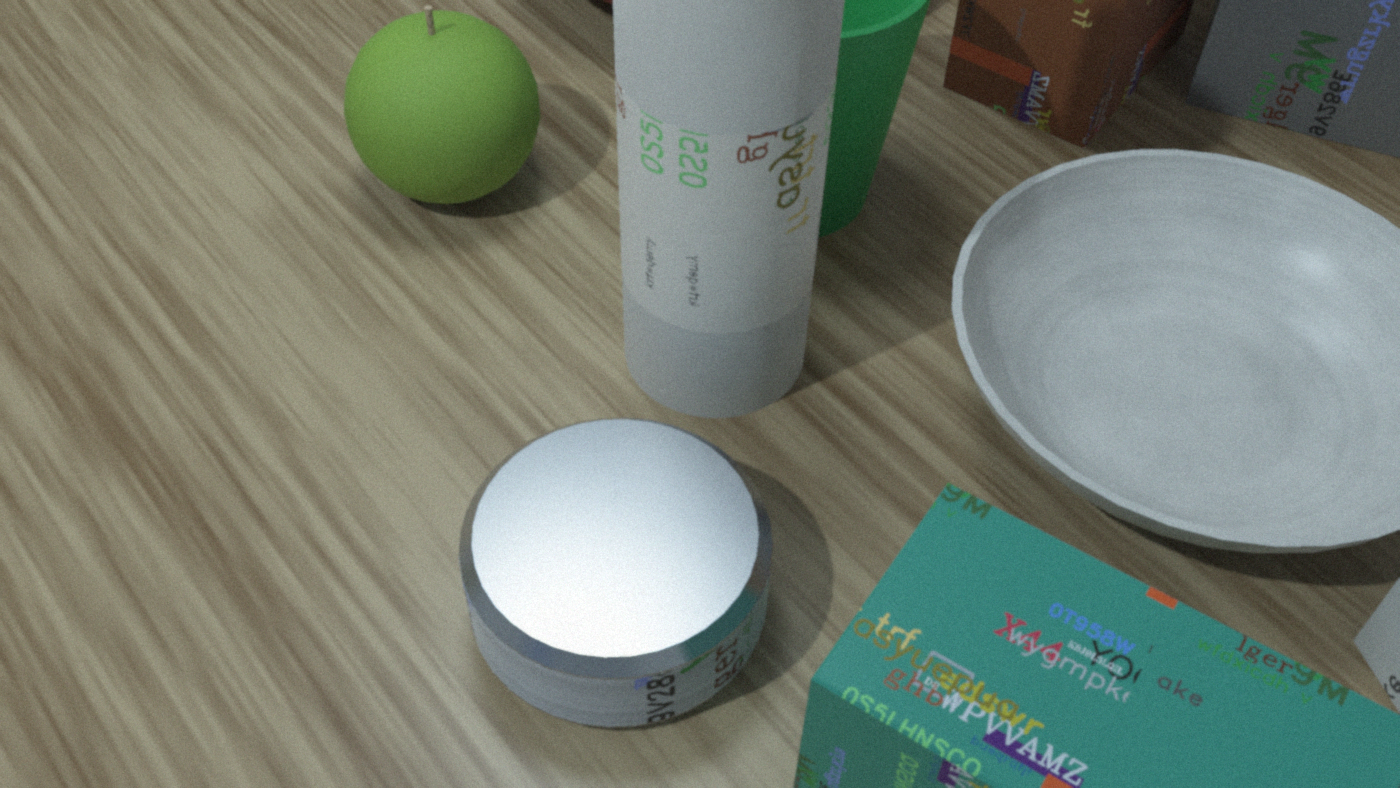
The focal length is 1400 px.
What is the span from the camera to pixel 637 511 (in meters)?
0.381

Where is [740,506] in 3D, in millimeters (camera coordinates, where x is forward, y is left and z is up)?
(382, -11, -31)

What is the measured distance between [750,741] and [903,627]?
0.274ft

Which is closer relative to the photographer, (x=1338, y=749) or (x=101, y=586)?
(x=1338, y=749)

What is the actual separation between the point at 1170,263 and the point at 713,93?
0.209 m

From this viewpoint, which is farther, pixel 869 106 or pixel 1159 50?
pixel 1159 50

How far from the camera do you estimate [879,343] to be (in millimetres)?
470

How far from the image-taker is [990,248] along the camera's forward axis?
45.6 centimetres

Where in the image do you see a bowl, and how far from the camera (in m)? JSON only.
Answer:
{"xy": [1194, 346], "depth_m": 0.466}

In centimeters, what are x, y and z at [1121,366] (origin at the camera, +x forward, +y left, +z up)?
(46.0, -13.9, 0.9)

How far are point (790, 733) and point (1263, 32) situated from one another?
0.326m

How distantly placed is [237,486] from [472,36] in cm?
17.0

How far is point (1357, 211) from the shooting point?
46.0 cm

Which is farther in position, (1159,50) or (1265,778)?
(1159,50)

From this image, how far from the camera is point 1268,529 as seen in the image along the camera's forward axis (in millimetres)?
408

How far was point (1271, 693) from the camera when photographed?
0.989ft

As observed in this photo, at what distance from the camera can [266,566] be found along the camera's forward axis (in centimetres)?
40.8

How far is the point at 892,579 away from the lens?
1.044 ft
